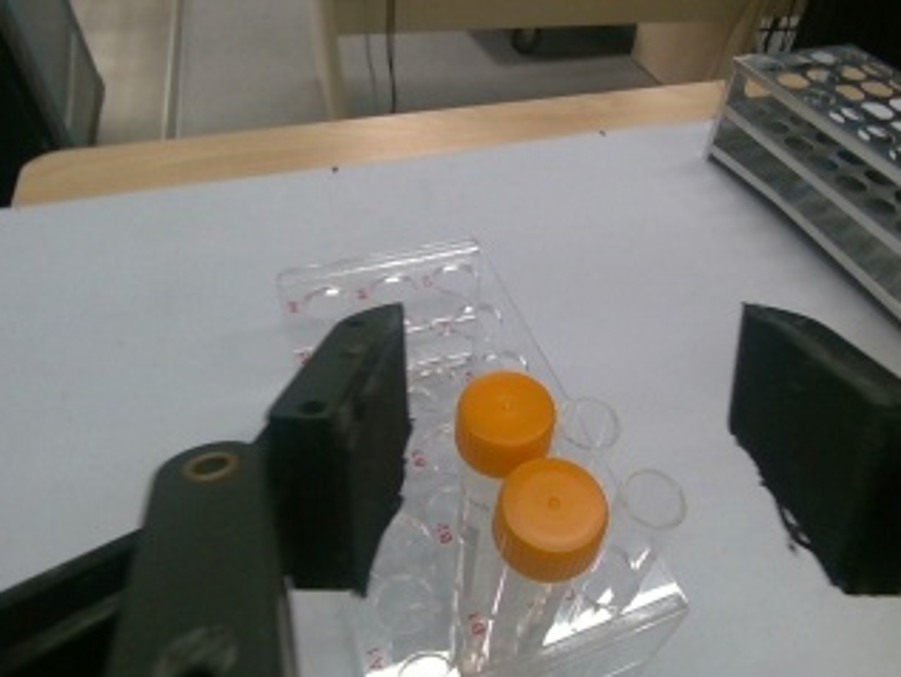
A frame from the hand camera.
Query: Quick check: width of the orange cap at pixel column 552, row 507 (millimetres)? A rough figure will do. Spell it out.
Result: nineteen millimetres
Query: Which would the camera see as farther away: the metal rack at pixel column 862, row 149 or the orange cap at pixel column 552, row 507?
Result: the metal rack
